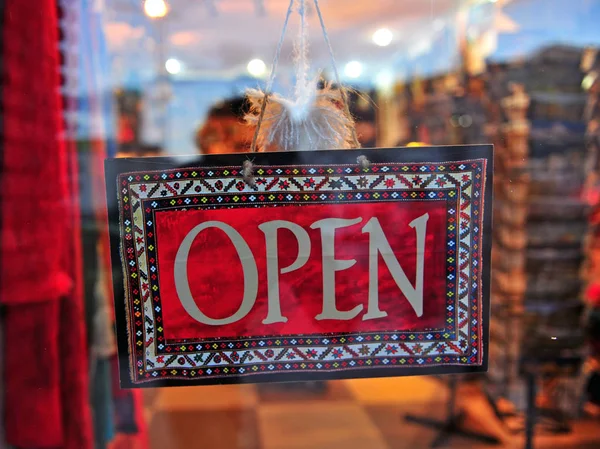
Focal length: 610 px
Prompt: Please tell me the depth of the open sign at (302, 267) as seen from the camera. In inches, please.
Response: 19.0

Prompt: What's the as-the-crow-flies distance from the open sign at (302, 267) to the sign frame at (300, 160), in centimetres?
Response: 8.4

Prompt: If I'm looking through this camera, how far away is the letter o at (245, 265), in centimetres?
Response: 48.2

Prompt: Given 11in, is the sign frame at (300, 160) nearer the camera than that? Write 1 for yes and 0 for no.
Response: 0

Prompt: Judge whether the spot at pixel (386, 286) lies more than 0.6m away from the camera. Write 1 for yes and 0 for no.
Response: 0

